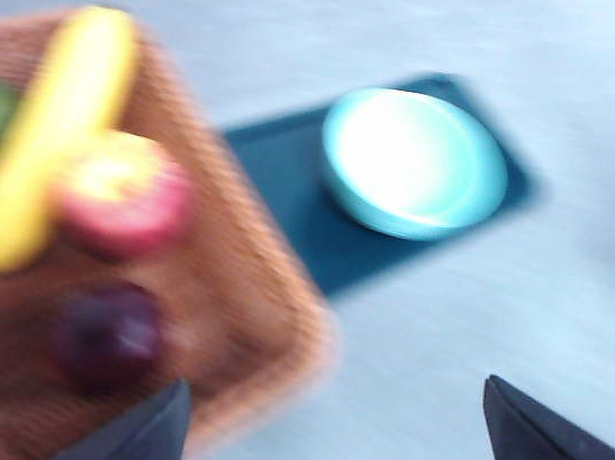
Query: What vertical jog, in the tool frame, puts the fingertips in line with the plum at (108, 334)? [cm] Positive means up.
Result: -4.1
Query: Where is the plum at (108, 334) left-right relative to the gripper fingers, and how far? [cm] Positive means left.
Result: 10.7
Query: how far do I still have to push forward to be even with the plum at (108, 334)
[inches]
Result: 4.2
